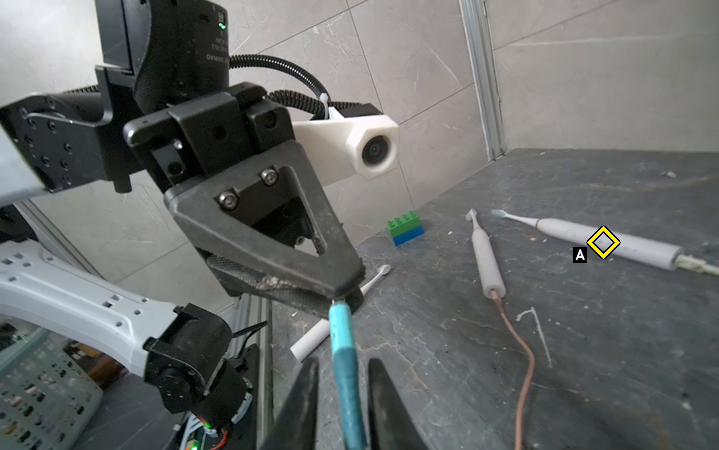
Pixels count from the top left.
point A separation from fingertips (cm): 36.8
